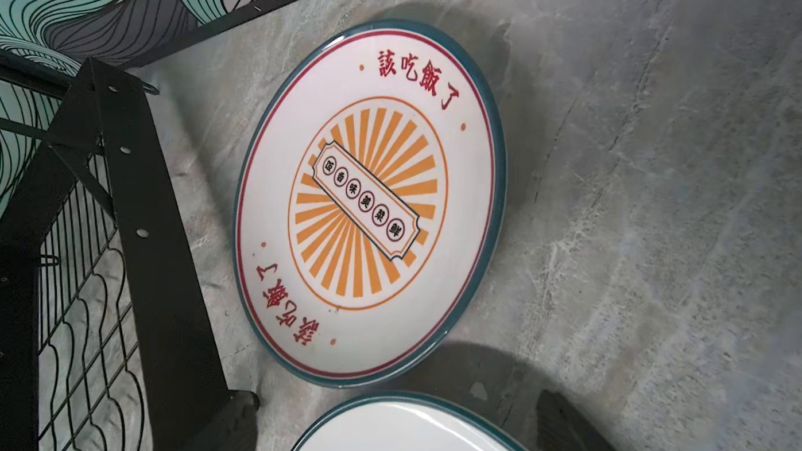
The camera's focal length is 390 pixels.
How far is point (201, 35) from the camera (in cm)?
46.3
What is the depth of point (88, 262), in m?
0.434
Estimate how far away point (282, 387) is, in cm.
25.9
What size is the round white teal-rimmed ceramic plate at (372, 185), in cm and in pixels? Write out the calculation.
Actual span ≈ 20.0 cm
Opposite edges: (343, 385), (395, 21)
Span in pixels = √((395 − 343)² + (385 − 21)²) = 368 px
